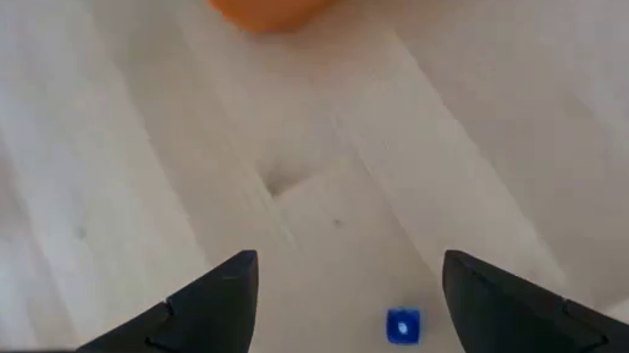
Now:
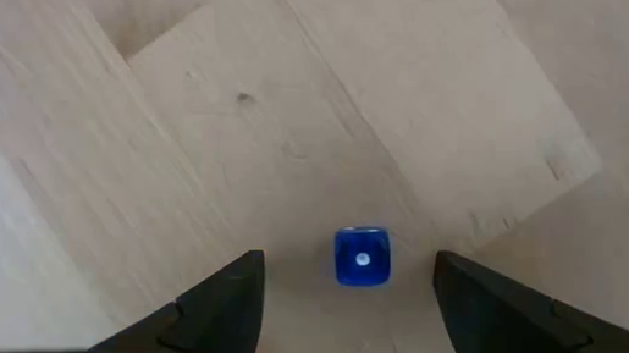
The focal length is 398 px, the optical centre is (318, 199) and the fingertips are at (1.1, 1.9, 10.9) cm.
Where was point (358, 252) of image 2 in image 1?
[399, 322]
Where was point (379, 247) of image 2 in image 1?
[413, 319]
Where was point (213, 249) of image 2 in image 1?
[304, 318]
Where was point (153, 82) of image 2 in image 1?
[287, 211]
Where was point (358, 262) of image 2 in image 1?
[399, 328]
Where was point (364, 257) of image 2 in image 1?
[402, 325]
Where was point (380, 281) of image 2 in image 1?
[414, 340]
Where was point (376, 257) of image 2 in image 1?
[411, 326]
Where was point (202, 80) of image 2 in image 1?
[313, 211]
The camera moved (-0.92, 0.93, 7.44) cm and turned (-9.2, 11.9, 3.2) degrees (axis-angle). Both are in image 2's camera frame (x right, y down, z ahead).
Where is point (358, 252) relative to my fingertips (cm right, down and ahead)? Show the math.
In image 1: (399, 322)
Lens distortion: small
Without the rotation = (399, 322) rotated by (9.2, -11.9, -3.2) degrees = (318, 251)
Parallax in x = 318 - 358 = -40 px
Pixels from centre = 318 - 318 = 0 px
Depth = (focal length × move right - pixels from centre × move ahead) / parallax = (398 × (-0.92) - 0 × 7.44) / (-40) = (-366.16 - 0) / (-40) = -366.16 / (-40) = 9.2 cm
Right of the camera = (x - centre x) × depth / focal length = (358 - 318) × 9.2 / 398 = 0.9 cm
Down from the camera = (y - centre y) × depth / focal length = (252 - 199) × 9.2 / 398 = 1.2 cm
Offset = (right, down, depth) - fingertips = (0.9, 1.2, 9.2) - (1.1, 1.9, 10.9) = (-0.2, -0.7, -1.7) cm
Would closing now pinch that exact spot? maybe
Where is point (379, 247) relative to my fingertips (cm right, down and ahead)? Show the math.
In image 1: (413, 319)
Lens distortion: small
Without the rotation = (413, 319) rotated by (9.2, -11.9, -3.2) degrees = (331, 247)
Parallax in x = 331 - 379 = -48 px
Pixels from centre = 331 - 318 = 13 px
Depth = (focal length × move right - pixels from centre × move ahead) / parallax = (398 × (-0.92) - 13 × 7.44) / (-48) = (-366.16 - 96.72) / (-48) = -462.88 / (-48) = 9.6 cm
Right of the camera = (x - centre x) × depth / focal length = (379 - 318) × 9.6 / 398 = 1.5 cm
Down from the camera = (y - centre y) × depth / focal length = (247 - 199) × 9.6 / 398 = 1.2 cm
Offset = (right, down, depth) - fingertips = (1.5, 1.2, 9.6) - (1.1, 1.9, 10.9) = (0.4, -0.7, -1.3) cm
Would closing now pinch that exact spot? maybe
